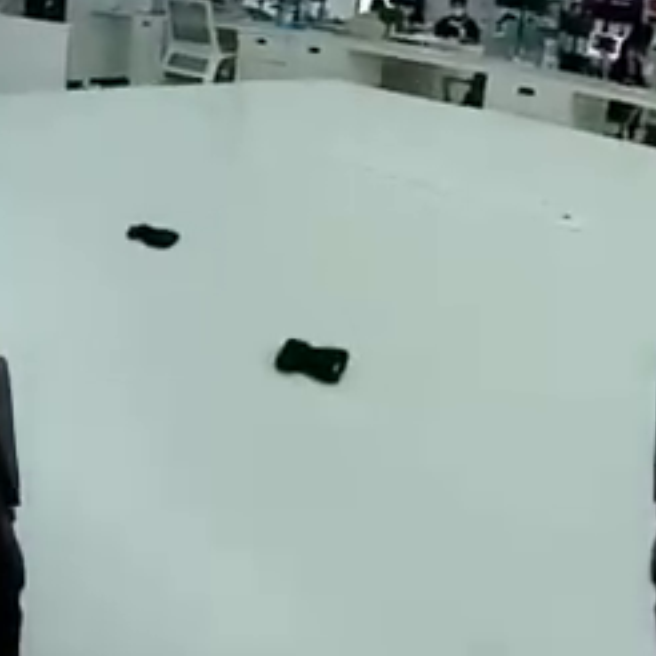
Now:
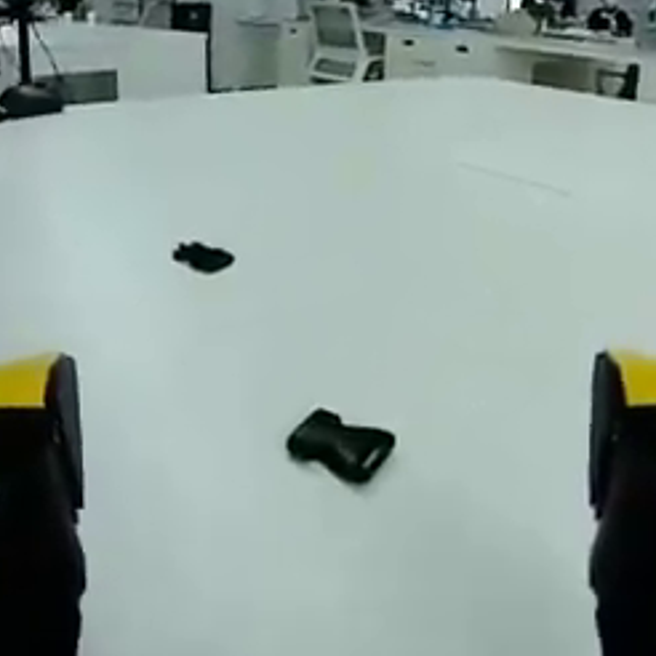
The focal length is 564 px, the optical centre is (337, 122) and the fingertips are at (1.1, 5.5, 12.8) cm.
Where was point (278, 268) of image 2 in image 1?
[218, 245]
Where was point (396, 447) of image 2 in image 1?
[353, 399]
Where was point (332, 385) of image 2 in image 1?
[288, 328]
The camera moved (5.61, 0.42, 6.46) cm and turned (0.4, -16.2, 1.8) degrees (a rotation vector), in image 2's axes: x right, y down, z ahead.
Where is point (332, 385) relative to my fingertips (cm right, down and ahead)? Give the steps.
In image 1: (288, 328)
Lens distortion: large, but it has little effect on this depth
Without the rotation = (288, 328) rotated by (-0.4, 16.2, -1.8) degrees = (456, 335)
Parallax in x = 456 - 332 = 124 px
Pixels from centre = 456 - 337 = 119 px
Depth = (focal length * move right - pixels from centre * move ahead) / parallax = (564 * 5.61 - 119 * 6.46) / 124 = (3164.04 - 768.74) / 124 = 2395.3 / 124 = 19.3 cm
Right of the camera ~ -0.2 cm
Down from the camera ~ 9.8 cm
Offset = (right, down, depth) - fingertips = (-0.2, 9.8, 19.3) - (1.1, 5.5, 12.8) = (-1.3, 4.3, 6.5) cm
Between the fingers? no
